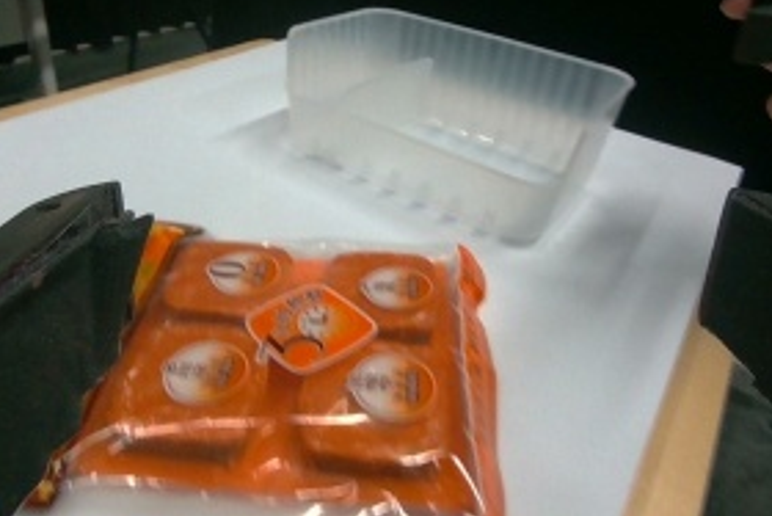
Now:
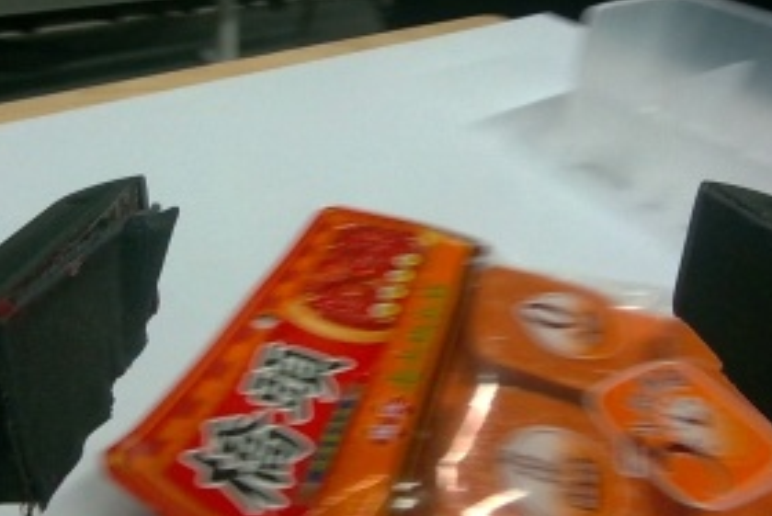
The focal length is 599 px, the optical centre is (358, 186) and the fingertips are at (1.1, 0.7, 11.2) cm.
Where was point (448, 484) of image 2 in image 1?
[122, 391]
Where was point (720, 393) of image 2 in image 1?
[348, 298]
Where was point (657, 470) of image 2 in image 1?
[276, 355]
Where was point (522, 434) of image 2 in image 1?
[185, 350]
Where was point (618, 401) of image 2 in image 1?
[265, 317]
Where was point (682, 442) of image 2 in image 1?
[301, 335]
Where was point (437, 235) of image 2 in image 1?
[161, 227]
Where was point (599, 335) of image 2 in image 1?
[264, 276]
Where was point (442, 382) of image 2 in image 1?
[140, 327]
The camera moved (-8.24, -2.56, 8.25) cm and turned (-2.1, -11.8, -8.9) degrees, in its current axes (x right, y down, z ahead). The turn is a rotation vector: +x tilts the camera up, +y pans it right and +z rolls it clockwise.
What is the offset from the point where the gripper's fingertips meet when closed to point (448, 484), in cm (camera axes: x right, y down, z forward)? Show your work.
Match in image 1: (122, 391)
Lens distortion: small
Corrected for the turn = (122, 391) rotated by (2.1, 11.8, 8.9) degrees = (232, 328)
Parallax in x = 232 - 448 = -216 px
Pixels from centre = 232 - 358 = -126 px
Depth = (focal length × move right - pixels from centre × move ahead) / parallax = (599 × (-8.24) - (-126) × 8.25) / (-216) = (-4935.76 - (-1039.5)) / (-216) = -3896.26 / (-216) = 18.0 cm
Right of the camera = (x - centre x) × depth / focal length = (448 - 358) × 18.0 / 599 = 2.7 cm
Down from the camera = (y - centre y) × depth / focal length = (484 - 186) × 18.0 / 599 = 9.0 cm
Offset = (right, down, depth) - fingertips = (2.7, 9.0, 18.0) - (1.1, 0.7, 11.2) = (1.6, 8.3, 6.8) cm
Between the fingers? no
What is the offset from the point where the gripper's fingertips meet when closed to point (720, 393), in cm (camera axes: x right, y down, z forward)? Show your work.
Match in image 1: (348, 298)
Lens distortion: small
Corrected for the turn = (348, 298) rotated by (2.1, 11.8, 8.9) degrees = (456, 284)
Parallax in x = 456 - 720 = -264 px
Pixels from centre = 456 - 358 = 98 px
Depth = (focal length × move right - pixels from centre × move ahead) / parallax = (599 × (-8.24) - 98 × 8.25) / (-264) = (-4935.76 - 808.5) / (-264) = -5744.26 / (-264) = 21.8 cm
Right of the camera = (x - centre x) × depth / focal length = (720 - 358) × 21.8 / 599 = 13.2 cm
Down from the camera = (y - centre y) × depth / focal length = (393 - 186) × 21.8 / 599 = 7.5 cm
Offset = (right, down, depth) - fingertips = (13.2, 7.5, 21.8) - (1.1, 0.7, 11.2) = (12.1, 6.8, 10.6) cm
Between the fingers? no
